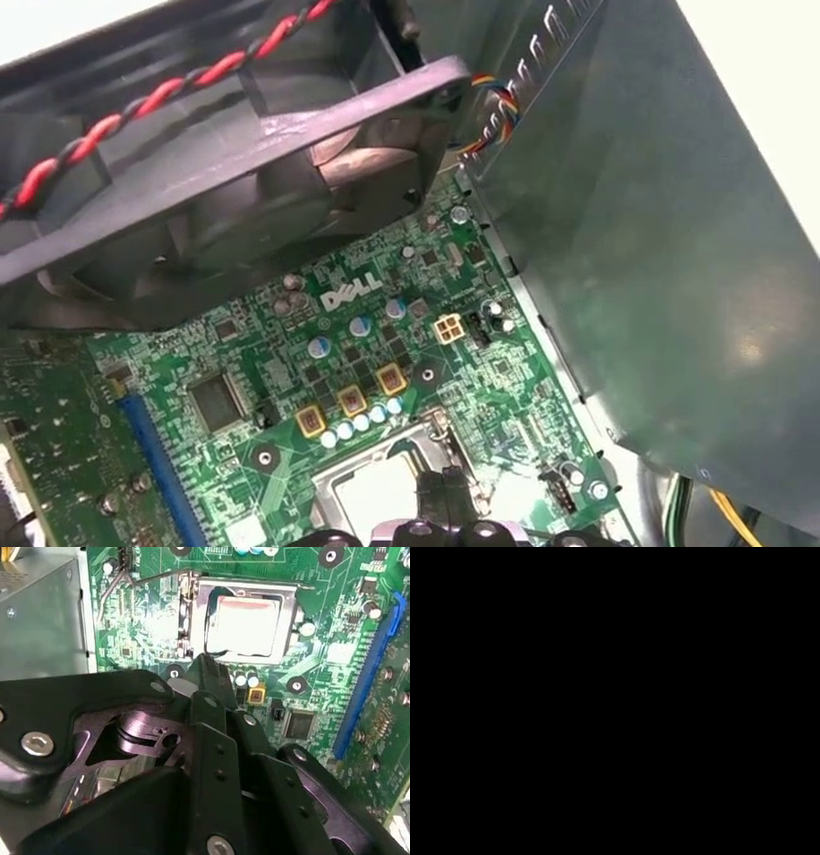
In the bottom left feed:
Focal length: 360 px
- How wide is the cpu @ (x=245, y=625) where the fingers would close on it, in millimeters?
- 37 mm
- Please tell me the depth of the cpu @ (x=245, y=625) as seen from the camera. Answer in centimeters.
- 19.2 cm
